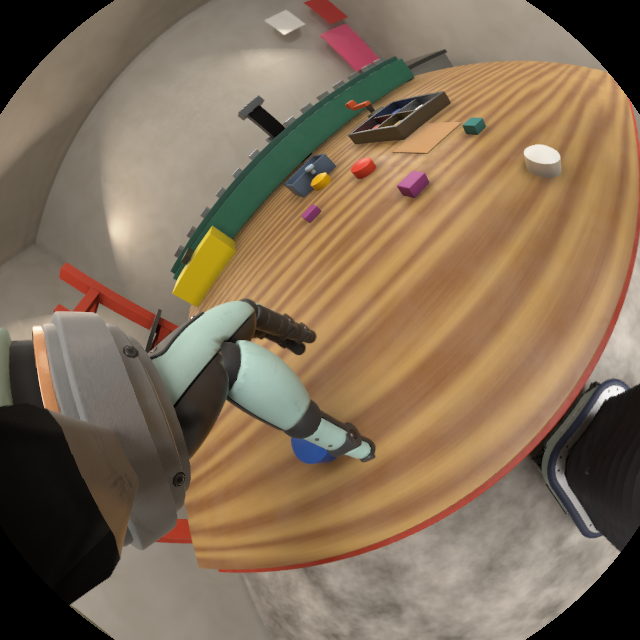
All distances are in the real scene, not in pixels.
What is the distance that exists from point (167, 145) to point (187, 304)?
2.050 meters

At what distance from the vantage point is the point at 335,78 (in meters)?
1.670

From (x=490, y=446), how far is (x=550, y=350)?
9.1 centimetres

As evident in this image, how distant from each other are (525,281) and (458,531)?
1032mm

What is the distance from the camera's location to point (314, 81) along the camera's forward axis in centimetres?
164.6

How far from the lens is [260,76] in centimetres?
143.6

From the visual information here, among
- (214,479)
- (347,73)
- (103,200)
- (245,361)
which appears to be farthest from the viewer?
(347,73)

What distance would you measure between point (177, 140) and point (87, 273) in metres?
2.016

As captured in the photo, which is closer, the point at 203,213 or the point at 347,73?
the point at 203,213

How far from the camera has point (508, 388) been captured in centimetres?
13.3

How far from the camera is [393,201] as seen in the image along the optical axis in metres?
0.328

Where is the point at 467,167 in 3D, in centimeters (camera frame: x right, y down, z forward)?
(22.8, -23.6, 24.7)

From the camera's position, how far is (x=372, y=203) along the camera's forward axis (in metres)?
0.364

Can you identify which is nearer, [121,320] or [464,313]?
[464,313]

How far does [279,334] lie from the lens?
145 millimetres

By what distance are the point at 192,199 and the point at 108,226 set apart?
1145 millimetres

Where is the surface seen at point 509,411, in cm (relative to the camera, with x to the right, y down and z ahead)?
(14.6, 7.1, 12.4)

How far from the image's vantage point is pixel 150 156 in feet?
5.071

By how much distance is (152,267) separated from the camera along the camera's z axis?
227.0 cm

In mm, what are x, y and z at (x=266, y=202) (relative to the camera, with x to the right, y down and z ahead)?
(-239, -524, 912)

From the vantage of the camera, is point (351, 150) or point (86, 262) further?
point (86, 262)

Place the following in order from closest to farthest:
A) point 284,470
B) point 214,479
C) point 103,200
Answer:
point 284,470
point 214,479
point 103,200

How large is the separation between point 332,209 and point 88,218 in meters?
3.136
